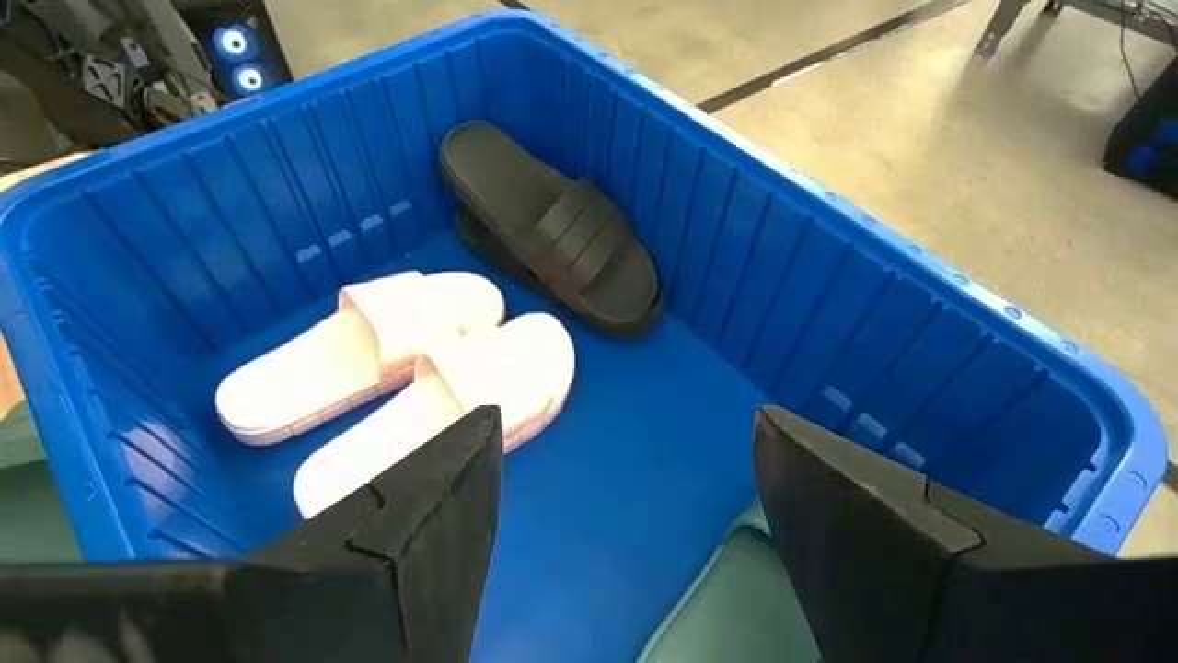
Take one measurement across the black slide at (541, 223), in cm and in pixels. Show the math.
Actual span ≈ 22.8 cm
Edges: (442, 163), (660, 294)
Span in the image = √((660 − 442)² + (294 − 163)²) = 254 px
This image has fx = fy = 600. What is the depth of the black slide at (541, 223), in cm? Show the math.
Depth = focal length × actual span ÷ span in the image = 600 × 22.8 ÷ 254 = 53.9 cm
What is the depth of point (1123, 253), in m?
1.839
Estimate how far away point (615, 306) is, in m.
0.528
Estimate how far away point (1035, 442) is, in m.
0.346
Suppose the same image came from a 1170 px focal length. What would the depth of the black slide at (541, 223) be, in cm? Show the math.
Depth = focal length × actual span ÷ span in the image = 1170 × 22.8 ÷ 254 = 105.0 cm
